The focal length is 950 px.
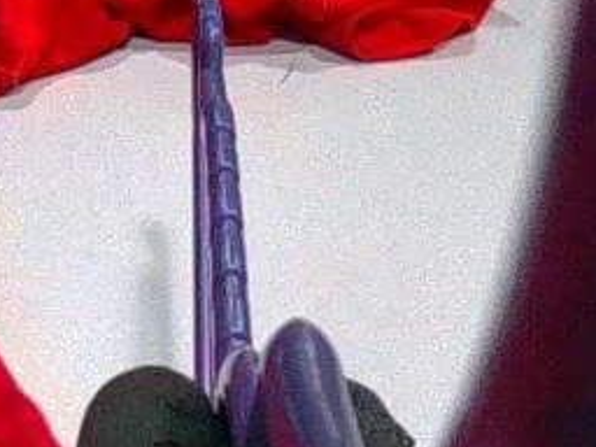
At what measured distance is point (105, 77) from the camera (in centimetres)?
44.7

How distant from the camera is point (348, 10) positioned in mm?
511

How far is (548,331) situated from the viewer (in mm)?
49

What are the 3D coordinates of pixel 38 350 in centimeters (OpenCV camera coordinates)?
(-7.8, 3.8, 27.4)

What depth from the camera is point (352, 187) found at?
0.393 metres

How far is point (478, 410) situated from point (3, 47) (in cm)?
39.4

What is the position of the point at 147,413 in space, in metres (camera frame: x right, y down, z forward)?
(-0.013, 0.016, 0.077)

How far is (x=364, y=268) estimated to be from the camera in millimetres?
343

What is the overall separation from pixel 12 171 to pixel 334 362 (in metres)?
0.308

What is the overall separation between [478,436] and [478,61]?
1.626ft

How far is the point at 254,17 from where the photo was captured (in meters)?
0.495

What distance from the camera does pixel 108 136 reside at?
1.304ft

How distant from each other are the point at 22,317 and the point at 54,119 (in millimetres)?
140

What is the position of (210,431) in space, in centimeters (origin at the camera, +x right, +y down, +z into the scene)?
(-0.7, 1.8, 7.9)

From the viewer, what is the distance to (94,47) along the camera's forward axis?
1.501 feet

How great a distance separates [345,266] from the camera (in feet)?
1.121
